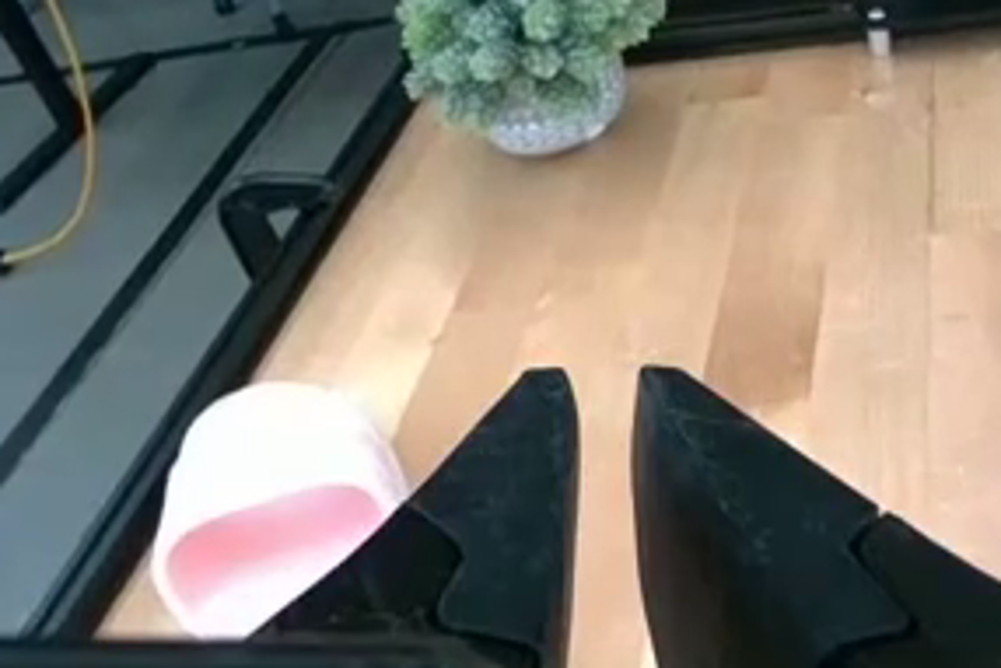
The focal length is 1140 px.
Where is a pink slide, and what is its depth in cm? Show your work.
Position in the image: (288, 484)
Edge pixels: (155, 582), (363, 411)
Apparent span = √((363 - 155)² + (582 - 411)²) = 269 px
True span ≈ 10.9 cm
Depth = focal length · true span / apparent span = 1140 · 10.9 / 269 = 46.2 cm
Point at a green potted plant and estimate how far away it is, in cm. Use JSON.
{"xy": [530, 12], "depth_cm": 59.7}
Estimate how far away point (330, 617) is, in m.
0.061
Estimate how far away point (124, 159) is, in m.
2.988
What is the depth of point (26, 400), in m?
2.244
